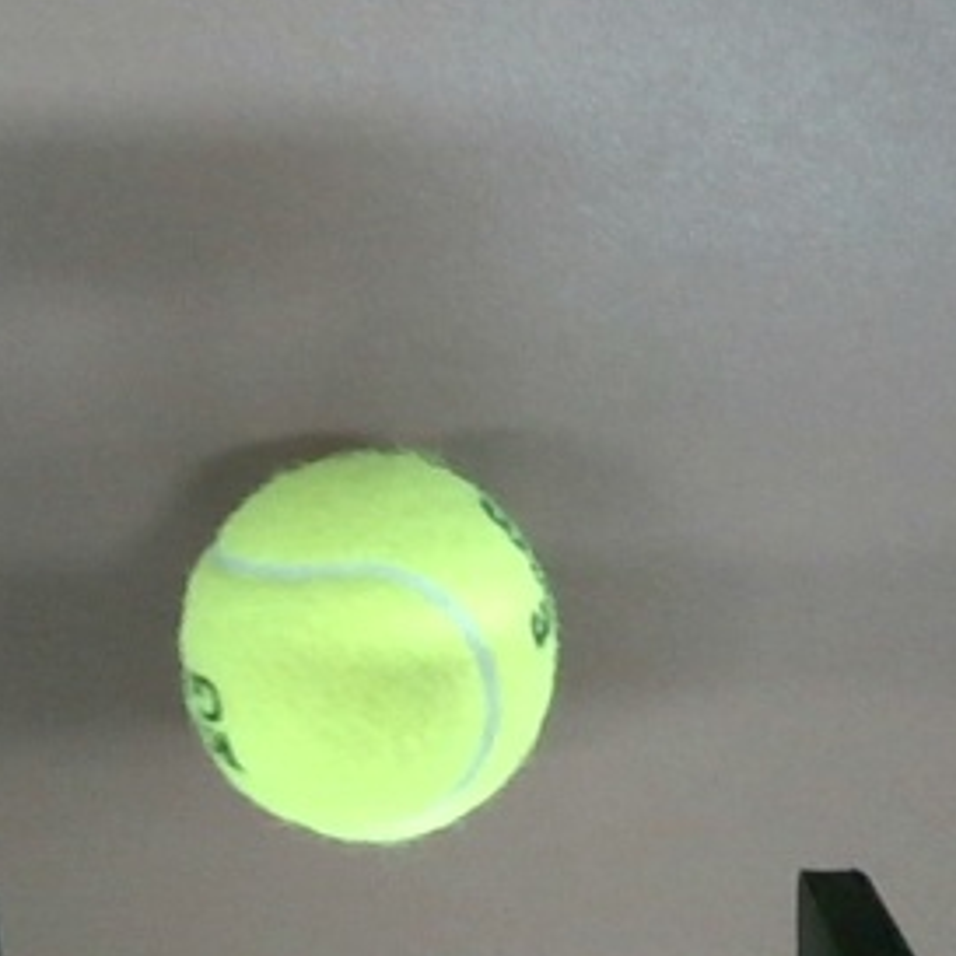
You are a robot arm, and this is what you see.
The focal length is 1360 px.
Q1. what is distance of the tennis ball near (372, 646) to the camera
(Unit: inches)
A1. Seen from the camera, the tennis ball near (372, 646) lies at a depth of 8.5 inches.

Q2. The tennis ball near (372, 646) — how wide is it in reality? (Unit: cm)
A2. A grasp on the tennis ball near (372, 646) requires a jaw opening of about 6.6 centimeters.

